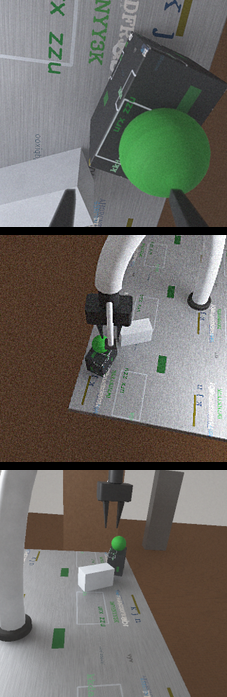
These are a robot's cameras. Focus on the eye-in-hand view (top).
### Looking at the image, does the block at (33, 197) sit to the right of the end effector?
no

### How far sideways must you move the gripper to be aligned with the ball at (164, 152)? Answer in a sentence.
Measured sideways from the fingers, the position of the ball at (164, 152) is 1.0 inches to the right.

### Do I correct left or right to get aligned with the box at (146, 90)? Answer in a sentence.
To reach the box at (146, 90), the hand has to go right.

